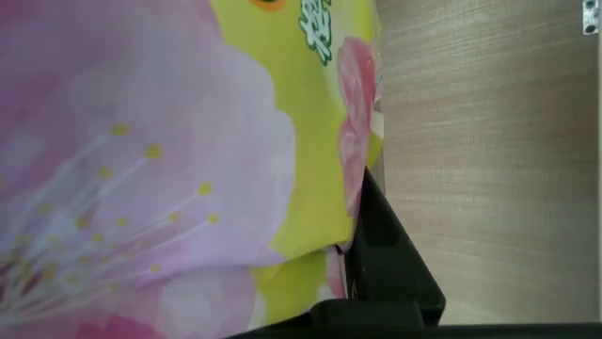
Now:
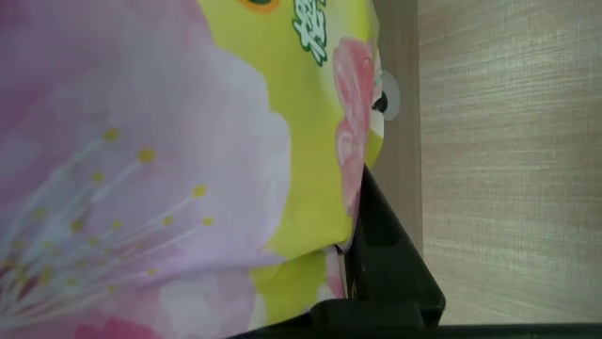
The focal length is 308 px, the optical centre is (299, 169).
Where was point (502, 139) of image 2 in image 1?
[449, 95]
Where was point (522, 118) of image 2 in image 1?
[465, 74]
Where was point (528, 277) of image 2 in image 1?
[473, 218]
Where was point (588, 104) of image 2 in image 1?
[518, 57]
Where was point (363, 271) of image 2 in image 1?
on the gripper
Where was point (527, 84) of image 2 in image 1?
[468, 42]
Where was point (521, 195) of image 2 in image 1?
[466, 145]
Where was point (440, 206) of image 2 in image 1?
[399, 162]
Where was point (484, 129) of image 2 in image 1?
[434, 87]
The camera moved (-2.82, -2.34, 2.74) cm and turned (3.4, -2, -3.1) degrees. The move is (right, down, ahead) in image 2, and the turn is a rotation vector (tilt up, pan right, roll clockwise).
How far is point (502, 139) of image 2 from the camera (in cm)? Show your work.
Match in image 1: (449, 95)
Lens distortion: small
Without the rotation = (449, 95) rotated by (-3.4, 2, 3.1) degrees = (464, 121)
Shift in x = 464 − 502 = -38 px
Pixels from centre = 464 − 299 = 165 px
Depth = (focal length × move right − pixels from centre × move ahead) / shift = (308 × (-2.82) − 165 × 2.74) / (-38) = (-868.56 − 452.1) / (-38) = -1320.66 / (-38) = 34.8 cm
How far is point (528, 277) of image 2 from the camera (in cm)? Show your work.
Match in image 1: (473, 218)
Lens distortion: small
Without the rotation = (473, 218) rotated by (-3.4, 2, 3.1) degrees = (486, 248)
Shift in x = 486 − 528 = -42 px
Pixels from centre = 486 − 299 = 187 px
Depth = (focal length × move right − pixels from centre × move ahead) / shift = (308 × (-2.82) − 187 × 2.74) / (-42) = (-868.56 − 512.38) / (-42) = -1380.94 / (-42) = 32.9 cm
